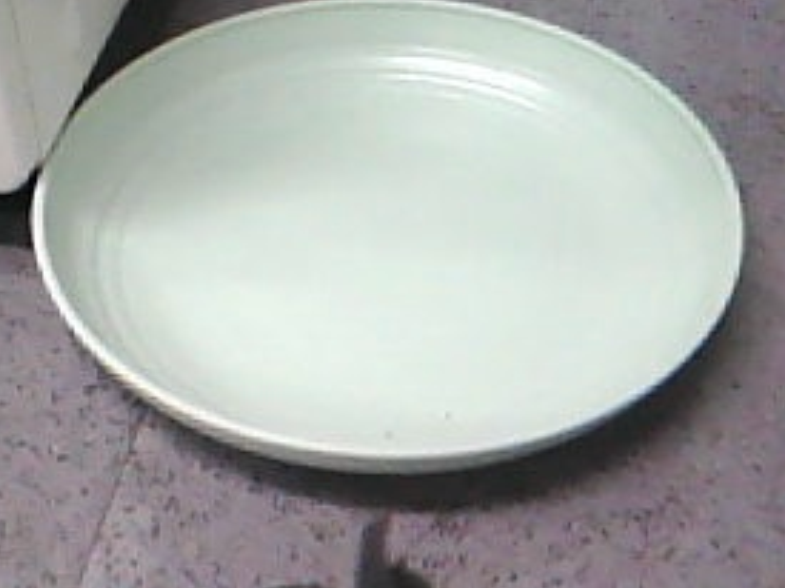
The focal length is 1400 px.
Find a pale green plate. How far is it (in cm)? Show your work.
Pixel: (389, 244)
Endpoints: (32, 235), (743, 235)
Span in the image = 743 - 32 = 711 px
Actual span ≈ 19.1 cm
Distance from the camera = focal length * actual span / span in the image = 1400 * 19.1 / 711 = 37.6 cm
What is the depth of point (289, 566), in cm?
33.6
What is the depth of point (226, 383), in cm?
37.1
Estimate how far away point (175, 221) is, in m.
0.42
